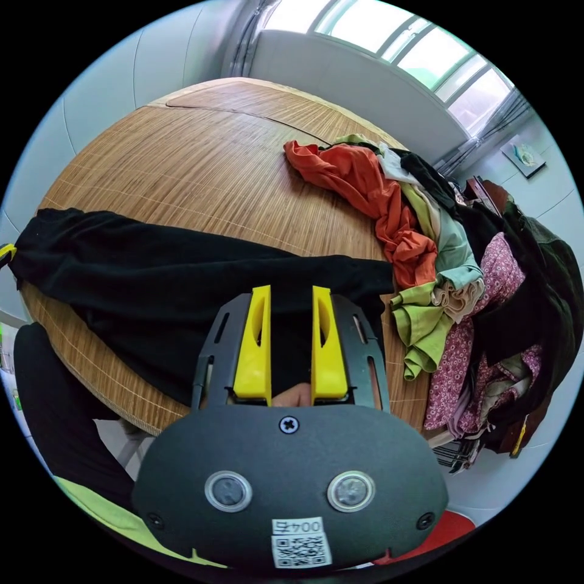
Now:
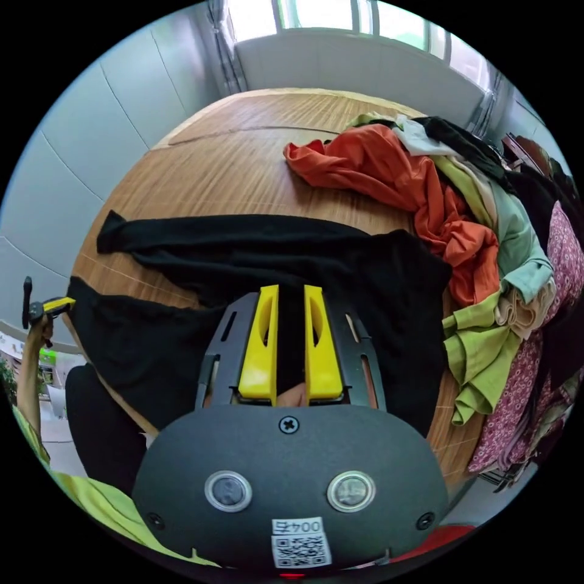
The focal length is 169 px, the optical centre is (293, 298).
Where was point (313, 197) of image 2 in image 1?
[304, 189]
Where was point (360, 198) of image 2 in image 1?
[338, 200]
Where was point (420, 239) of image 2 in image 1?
[377, 239]
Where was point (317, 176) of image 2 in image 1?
[311, 173]
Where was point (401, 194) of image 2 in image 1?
[370, 204]
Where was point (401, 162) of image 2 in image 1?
[376, 181]
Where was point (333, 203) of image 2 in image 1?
[319, 198]
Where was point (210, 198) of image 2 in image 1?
[210, 164]
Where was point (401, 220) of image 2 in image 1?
[366, 223]
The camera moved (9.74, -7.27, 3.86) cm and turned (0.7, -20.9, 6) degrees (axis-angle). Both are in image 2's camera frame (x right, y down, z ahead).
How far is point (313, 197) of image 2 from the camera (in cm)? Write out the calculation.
Same point in image 1: (304, 189)
Lens distortion: too large to triangulate
Estimated depth ≈ 34.3 cm
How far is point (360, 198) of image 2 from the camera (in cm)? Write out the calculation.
Same point in image 1: (338, 200)
Lens distortion: too large to triangulate
Estimated depth ≈ 33.7 cm
